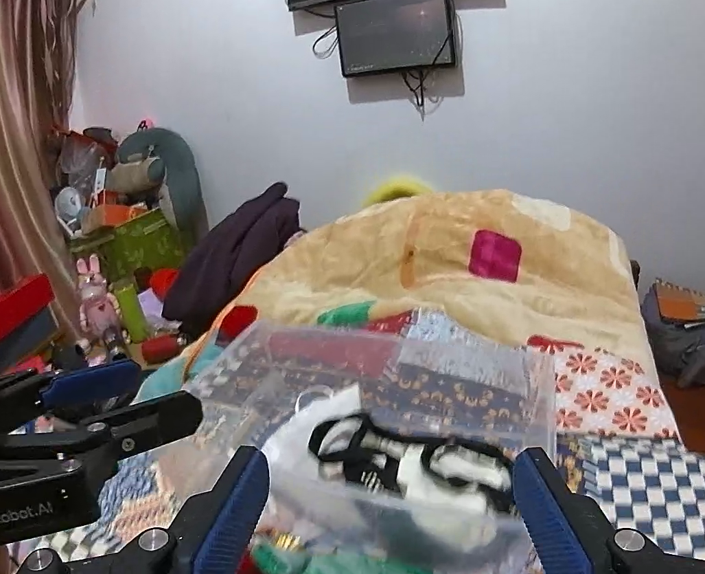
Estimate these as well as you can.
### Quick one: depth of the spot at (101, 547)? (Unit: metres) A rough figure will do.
0.24

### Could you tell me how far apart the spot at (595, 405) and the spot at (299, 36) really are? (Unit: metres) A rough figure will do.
1.56

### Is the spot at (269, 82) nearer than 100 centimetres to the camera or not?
no

